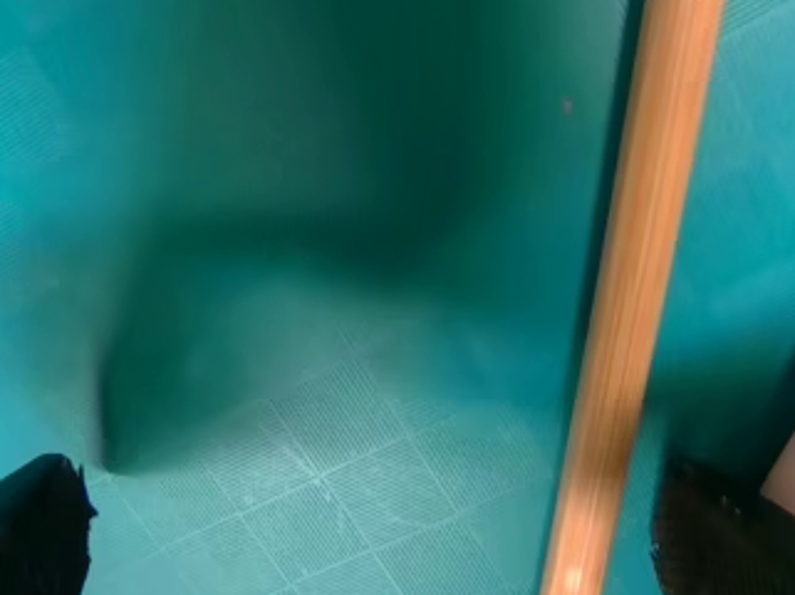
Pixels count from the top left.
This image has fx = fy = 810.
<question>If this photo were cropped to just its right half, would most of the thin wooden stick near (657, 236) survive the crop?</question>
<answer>yes</answer>
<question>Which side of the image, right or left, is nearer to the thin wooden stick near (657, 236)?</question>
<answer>right</answer>
